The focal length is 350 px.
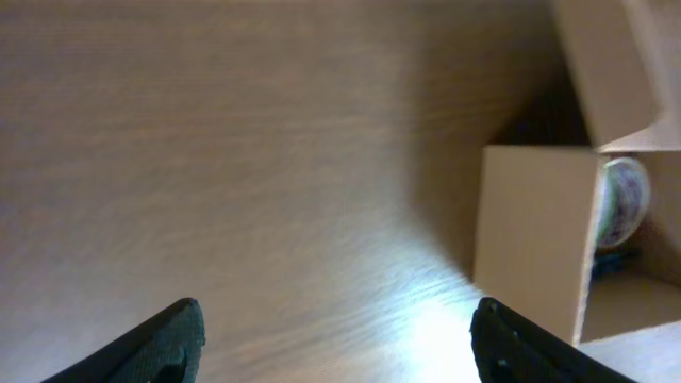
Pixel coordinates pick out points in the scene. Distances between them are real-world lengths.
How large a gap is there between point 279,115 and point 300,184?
5.2 cm

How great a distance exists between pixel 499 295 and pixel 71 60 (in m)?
0.349

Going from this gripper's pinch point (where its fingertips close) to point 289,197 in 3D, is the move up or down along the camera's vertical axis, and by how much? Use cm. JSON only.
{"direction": "up", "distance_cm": 3.0}

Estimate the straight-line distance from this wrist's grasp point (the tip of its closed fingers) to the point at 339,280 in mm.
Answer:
189

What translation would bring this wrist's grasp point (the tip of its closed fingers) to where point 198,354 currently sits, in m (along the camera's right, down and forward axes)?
(-0.039, 0.011, 0.000)

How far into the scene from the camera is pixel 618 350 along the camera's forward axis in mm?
425

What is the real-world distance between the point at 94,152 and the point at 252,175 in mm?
96

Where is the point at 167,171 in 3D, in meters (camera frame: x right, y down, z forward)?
(-0.114, -0.014, 0.225)

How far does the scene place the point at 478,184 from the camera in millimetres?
308

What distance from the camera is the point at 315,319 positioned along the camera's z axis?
280 mm

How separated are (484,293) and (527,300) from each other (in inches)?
1.98

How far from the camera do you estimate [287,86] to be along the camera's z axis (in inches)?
9.44

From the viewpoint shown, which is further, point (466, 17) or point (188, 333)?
point (466, 17)

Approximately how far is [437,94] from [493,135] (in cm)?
6.8

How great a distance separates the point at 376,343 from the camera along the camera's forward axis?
303mm

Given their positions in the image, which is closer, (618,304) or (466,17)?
(466,17)

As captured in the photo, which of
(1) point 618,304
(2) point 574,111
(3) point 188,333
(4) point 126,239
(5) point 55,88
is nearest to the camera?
(3) point 188,333

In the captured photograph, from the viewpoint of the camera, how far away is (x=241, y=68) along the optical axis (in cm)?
22.8

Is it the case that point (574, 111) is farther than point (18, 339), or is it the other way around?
point (574, 111)

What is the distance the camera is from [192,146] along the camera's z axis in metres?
0.227

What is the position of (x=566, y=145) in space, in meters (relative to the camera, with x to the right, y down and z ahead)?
(0.211, -0.044, 0.320)

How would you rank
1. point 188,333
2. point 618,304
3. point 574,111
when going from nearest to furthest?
point 188,333, point 618,304, point 574,111

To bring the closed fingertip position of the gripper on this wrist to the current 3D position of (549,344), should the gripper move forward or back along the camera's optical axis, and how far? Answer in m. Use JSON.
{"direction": "back", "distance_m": 0.029}

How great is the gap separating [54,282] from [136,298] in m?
0.048

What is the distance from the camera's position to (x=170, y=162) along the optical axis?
225 mm

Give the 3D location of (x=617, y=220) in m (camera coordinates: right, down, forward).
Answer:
(0.264, 0.027, 0.327)

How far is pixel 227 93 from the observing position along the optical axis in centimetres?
22.8
